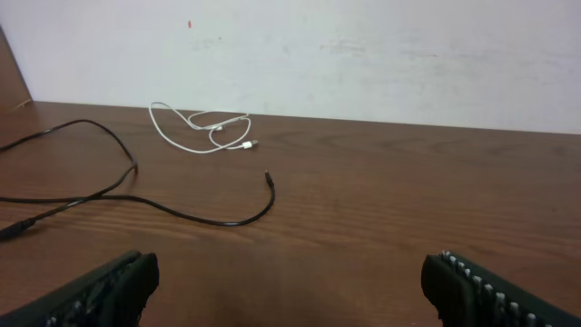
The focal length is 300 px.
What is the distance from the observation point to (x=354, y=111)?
60.5 cm

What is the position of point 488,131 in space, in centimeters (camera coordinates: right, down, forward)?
(41.1, -6.8, 61.3)

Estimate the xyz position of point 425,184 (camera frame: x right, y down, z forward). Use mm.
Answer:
(194, 31, 430)

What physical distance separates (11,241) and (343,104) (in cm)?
53.1

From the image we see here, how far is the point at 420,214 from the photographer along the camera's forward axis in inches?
14.73

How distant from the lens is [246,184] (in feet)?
1.33

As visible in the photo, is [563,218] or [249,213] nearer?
[249,213]

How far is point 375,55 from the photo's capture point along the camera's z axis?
550mm

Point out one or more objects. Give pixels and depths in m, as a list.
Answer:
- white wall (363, 45): 0.541 m

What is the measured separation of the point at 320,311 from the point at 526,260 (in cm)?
24.1

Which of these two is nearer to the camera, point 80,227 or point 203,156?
point 80,227

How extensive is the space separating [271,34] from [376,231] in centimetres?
39.2

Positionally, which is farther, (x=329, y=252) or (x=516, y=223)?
(x=516, y=223)

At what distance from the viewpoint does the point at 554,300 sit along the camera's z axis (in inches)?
11.02

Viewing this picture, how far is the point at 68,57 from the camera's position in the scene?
0.57 meters

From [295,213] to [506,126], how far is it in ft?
1.74

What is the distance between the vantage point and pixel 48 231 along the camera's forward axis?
314mm

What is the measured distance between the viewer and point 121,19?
531 millimetres
